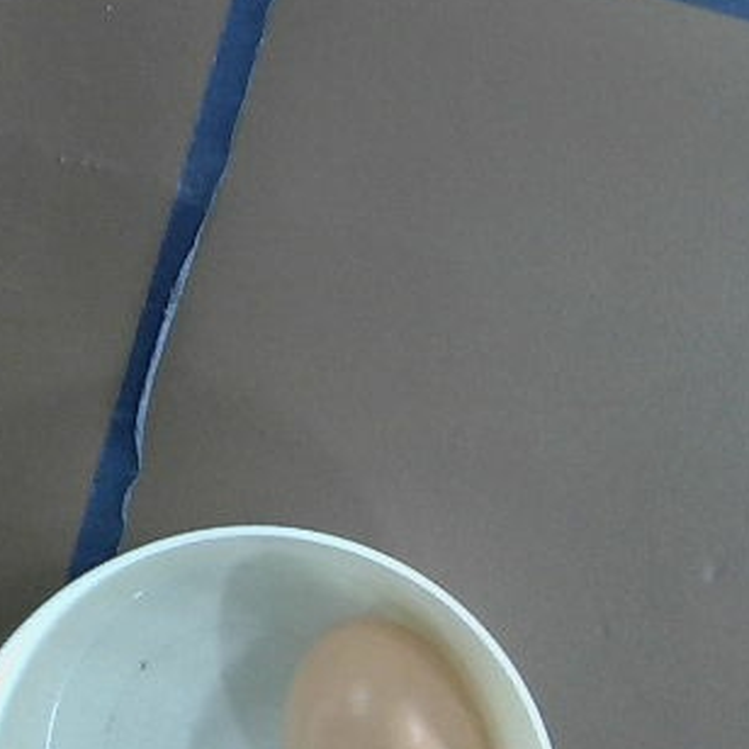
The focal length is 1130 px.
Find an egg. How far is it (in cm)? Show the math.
Position in the image: (387, 735)
Edge pixels: (285, 728), (482, 728)
Span in the image = 482 - 285 = 197 px
Real span ≈ 4.3 cm
Distance from the camera = focal length · real span / span in the image = 1130 · 4.3 / 197 = 24.7 cm
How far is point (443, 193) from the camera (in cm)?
27.1
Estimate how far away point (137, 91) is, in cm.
27.0
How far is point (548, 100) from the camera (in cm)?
27.3
